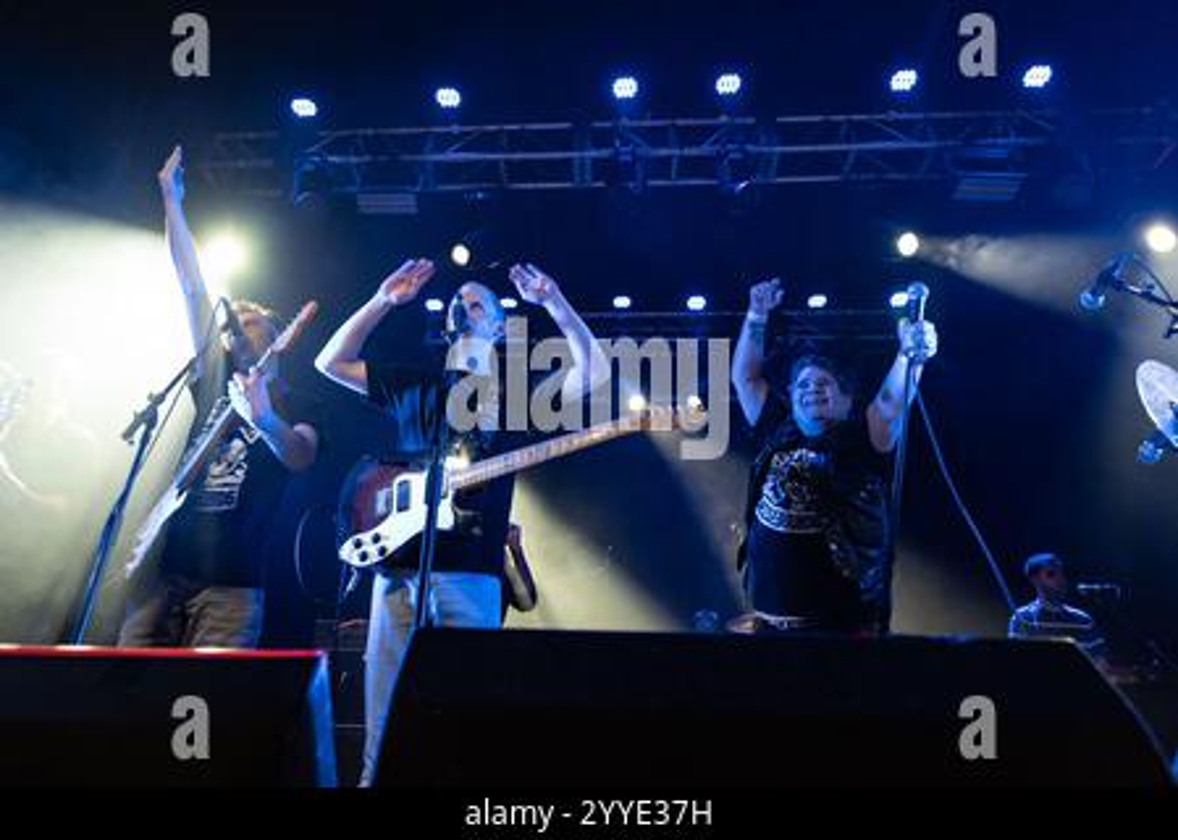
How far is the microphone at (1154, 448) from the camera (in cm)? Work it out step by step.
Opposite edges: (1138, 461), (1172, 444)
Physical size across the line of sight ≈ 28.3 cm
Size in the image = √((1172 − 1138)² + (461 − 444)²) = 38 px
Focal length ≈ 800 px
Depth = focal length × physical size / size in the image = 800 × 28.3 / 38 = 595.8 cm
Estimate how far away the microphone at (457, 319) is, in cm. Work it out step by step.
Opposite edges: (454, 293), (456, 339)
Physical size across the line of sight ≈ 18.1 cm
Size in the image = √((456 − 454)² + (339 − 293)²) = 46 px
Depth = focal length × physical size / size in the image = 800 × 18.1 / 46 = 314.8 cm
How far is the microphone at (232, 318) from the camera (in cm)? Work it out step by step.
Opposite edges: (223, 296), (236, 340)
Physical size across the line of sight ≈ 21.2 cm
Size in the image = √((236 − 223)² + (340 − 296)²) = 46 px
Depth = focal length × physical size / size in the image = 800 × 21.2 / 46 = 368.7 cm
